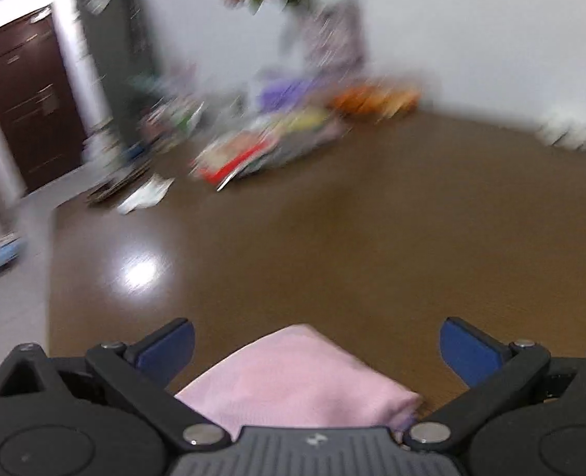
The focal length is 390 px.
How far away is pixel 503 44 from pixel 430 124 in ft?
0.693

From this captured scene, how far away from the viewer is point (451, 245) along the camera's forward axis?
0.367 m

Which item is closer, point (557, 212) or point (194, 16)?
point (557, 212)

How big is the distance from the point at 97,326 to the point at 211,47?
1787 mm

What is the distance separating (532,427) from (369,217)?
0.402 metres

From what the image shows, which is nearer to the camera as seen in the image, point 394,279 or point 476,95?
point 394,279

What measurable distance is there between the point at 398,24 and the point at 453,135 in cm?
34.1

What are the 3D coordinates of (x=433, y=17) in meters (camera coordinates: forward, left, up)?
(0.653, -0.280, 0.449)

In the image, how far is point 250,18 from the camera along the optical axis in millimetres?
1318

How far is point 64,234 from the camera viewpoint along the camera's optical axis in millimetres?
640

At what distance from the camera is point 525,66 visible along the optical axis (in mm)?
537

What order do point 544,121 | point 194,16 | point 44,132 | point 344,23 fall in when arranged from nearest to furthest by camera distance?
point 544,121, point 344,23, point 194,16, point 44,132

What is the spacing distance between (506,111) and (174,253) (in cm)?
62.6

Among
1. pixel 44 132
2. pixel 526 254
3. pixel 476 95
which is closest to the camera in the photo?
pixel 526 254

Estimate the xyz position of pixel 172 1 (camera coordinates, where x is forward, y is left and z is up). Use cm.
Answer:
(201.1, 78.7, 146.9)

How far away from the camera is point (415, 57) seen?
753mm

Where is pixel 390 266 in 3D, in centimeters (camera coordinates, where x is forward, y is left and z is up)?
(36.5, -9.4, -2.8)

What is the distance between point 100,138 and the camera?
3.610 m

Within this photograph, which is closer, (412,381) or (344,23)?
(412,381)

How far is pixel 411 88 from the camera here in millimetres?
768

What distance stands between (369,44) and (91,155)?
3697mm

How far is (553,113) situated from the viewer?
1.722ft

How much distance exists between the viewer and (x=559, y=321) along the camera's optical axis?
25.0 centimetres
